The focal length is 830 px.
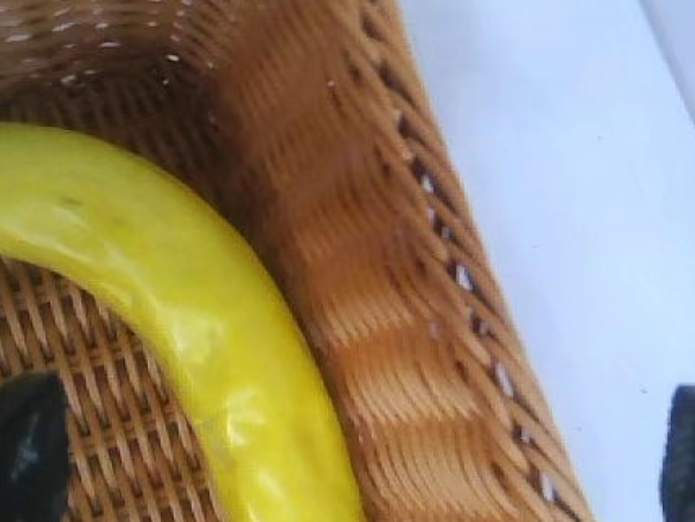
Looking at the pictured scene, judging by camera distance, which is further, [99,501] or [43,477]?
[99,501]

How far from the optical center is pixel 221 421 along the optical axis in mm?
245

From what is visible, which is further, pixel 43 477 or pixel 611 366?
pixel 611 366

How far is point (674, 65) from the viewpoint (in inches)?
14.61

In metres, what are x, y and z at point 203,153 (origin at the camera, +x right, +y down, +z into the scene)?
(-0.052, -0.039, 0.299)

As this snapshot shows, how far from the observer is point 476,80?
0.34 meters

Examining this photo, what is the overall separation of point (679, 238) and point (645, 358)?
2.22 inches

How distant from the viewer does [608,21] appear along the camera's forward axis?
36.3 cm

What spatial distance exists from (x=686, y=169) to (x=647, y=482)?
0.444 ft

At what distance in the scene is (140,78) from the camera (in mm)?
296

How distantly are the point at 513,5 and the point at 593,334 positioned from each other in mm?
142

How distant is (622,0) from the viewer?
1.204 ft

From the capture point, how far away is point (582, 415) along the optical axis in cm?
33.3

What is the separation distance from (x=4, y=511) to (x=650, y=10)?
0.35 metres

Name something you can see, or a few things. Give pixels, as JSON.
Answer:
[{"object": "banana", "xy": [203, 322]}]

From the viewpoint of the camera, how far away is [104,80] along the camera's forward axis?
0.959 ft

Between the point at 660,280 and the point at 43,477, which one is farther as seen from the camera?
the point at 660,280

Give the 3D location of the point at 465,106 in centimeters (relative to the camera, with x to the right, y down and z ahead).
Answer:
(4.8, -6.3, 33.5)
